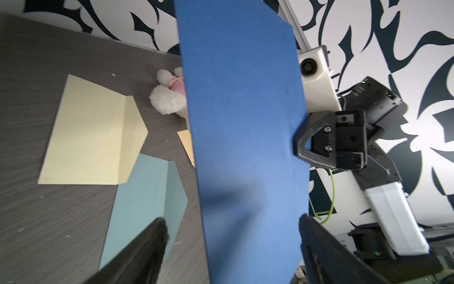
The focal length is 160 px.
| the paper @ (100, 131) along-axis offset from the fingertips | 249 mm |
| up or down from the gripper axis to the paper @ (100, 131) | down |
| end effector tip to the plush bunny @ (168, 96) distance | 393 mm |
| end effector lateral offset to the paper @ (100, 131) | 285 mm to the left |
